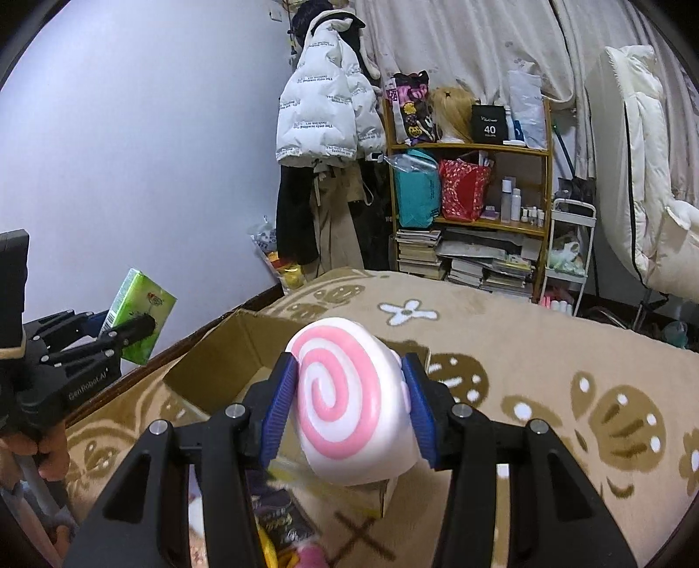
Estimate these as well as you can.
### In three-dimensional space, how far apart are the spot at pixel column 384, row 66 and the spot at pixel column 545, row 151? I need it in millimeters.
862mm

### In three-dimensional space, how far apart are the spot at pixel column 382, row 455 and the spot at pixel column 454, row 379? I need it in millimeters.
284mm

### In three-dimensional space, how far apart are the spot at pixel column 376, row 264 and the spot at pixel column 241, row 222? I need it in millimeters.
701mm

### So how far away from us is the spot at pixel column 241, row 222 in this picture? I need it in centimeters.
121.3cm

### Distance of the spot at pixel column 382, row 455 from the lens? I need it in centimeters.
8.6cm

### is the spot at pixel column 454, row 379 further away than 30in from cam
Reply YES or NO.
NO

